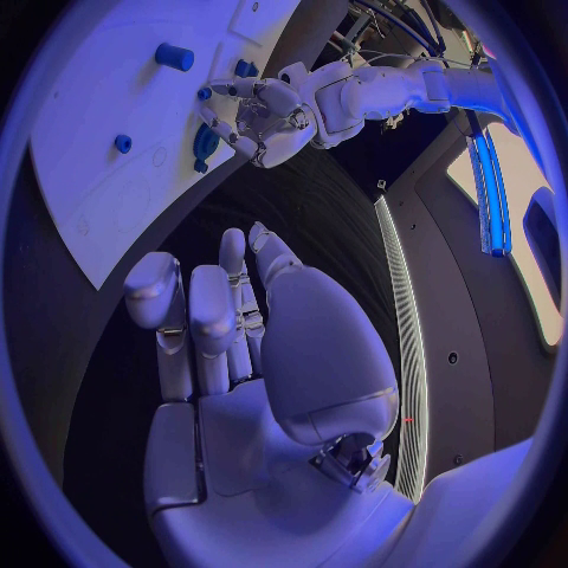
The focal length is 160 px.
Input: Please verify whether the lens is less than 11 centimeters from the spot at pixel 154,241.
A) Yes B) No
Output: B)
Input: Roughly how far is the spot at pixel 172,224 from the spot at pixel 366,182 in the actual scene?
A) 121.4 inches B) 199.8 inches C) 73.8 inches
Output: A)
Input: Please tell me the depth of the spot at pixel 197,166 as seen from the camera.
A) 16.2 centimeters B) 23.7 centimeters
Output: B)
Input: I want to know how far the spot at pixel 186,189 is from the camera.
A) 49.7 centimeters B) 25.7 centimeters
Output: B)
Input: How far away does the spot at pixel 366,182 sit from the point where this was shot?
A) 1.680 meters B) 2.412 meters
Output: B)
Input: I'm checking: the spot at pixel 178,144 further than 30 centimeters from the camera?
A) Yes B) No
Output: B)
